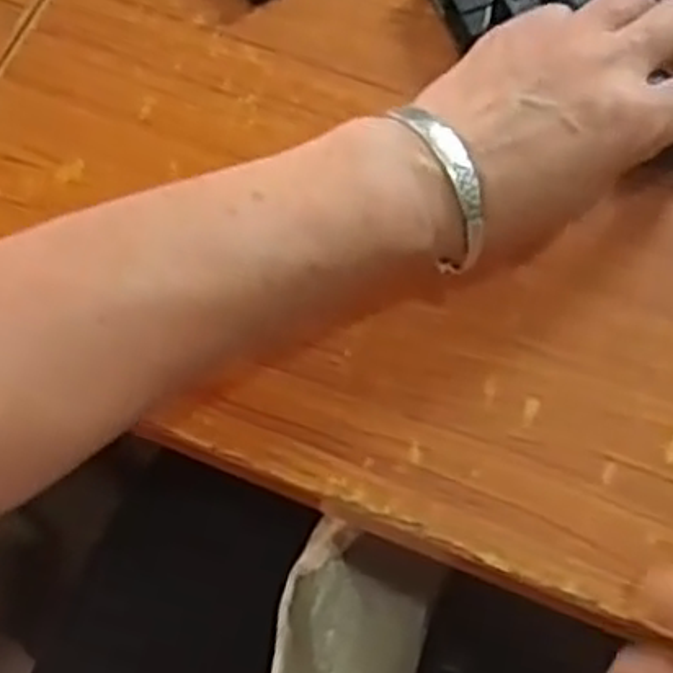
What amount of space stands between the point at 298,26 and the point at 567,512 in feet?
0.822

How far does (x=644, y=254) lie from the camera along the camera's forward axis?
445mm

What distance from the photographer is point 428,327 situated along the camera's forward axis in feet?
1.431

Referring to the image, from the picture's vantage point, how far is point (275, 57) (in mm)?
484

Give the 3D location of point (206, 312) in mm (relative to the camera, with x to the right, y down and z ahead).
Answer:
(-42, -8, 342)

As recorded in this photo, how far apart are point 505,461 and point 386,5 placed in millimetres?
222

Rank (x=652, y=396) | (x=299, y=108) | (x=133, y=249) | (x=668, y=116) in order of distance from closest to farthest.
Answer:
(x=133, y=249) → (x=668, y=116) → (x=652, y=396) → (x=299, y=108)

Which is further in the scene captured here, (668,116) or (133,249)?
(668,116)

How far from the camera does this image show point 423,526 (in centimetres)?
40.8

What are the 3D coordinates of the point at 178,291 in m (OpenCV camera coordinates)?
(-0.050, -0.014, 0.336)

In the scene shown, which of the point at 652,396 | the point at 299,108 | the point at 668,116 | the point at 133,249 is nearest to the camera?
the point at 133,249

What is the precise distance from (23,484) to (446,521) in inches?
6.36

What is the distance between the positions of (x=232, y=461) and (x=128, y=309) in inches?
4.28

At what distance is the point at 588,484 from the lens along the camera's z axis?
1.350ft

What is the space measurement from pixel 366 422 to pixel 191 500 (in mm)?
185

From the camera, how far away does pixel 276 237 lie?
1.150ft

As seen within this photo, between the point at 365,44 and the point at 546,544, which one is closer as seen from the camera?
the point at 546,544

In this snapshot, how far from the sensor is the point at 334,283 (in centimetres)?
36.5

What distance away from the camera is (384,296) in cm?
44.0

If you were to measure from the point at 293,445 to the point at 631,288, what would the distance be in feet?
0.508

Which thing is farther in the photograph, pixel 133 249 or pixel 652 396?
pixel 652 396

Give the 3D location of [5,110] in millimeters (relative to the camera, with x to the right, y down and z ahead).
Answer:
(-150, -103, 474)

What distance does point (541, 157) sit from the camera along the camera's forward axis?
377mm
